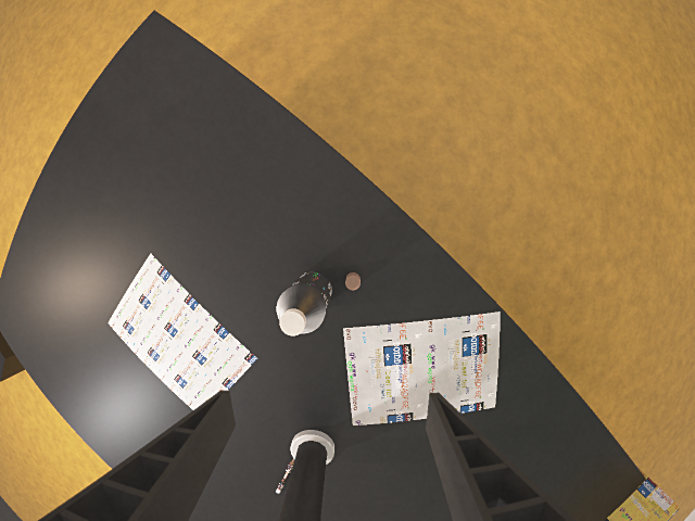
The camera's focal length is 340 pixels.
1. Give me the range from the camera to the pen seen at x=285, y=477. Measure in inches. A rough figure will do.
25 in
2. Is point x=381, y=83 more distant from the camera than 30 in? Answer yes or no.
Yes
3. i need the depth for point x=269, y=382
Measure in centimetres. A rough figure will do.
61 cm
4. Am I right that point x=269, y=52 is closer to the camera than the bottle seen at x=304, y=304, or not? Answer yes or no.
No
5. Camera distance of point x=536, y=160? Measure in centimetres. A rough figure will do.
117 cm
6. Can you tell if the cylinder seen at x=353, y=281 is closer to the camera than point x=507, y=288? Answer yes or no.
Yes
